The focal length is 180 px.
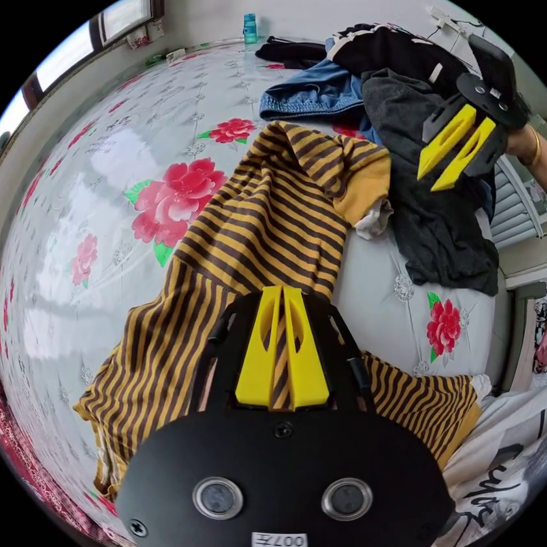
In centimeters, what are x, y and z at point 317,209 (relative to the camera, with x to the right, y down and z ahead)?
(5.1, -7.7, 20.5)

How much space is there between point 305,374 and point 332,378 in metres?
0.01

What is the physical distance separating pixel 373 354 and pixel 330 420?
0.16 m

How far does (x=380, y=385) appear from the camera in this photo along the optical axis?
146 mm

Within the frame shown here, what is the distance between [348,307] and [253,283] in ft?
0.34

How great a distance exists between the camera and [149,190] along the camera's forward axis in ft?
0.73

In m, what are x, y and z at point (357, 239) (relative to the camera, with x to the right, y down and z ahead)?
(0.100, -0.043, 0.204)

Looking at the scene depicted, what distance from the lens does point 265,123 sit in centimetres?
26.1

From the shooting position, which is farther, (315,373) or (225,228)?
(225,228)

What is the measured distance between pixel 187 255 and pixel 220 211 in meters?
0.06

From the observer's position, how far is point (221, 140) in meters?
0.25

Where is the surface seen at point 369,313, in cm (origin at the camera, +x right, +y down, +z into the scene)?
(10.5, 4.3, 18.0)

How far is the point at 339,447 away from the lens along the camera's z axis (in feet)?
0.12

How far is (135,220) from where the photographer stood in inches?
8.24

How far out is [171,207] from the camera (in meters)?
0.21

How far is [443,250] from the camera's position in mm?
174

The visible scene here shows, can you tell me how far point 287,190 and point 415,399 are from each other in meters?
0.30

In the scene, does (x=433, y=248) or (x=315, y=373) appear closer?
(x=315, y=373)

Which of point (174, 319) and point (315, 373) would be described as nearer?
point (315, 373)

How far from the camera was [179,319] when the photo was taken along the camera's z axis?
16.2 centimetres

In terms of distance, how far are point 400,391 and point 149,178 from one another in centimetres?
44.5
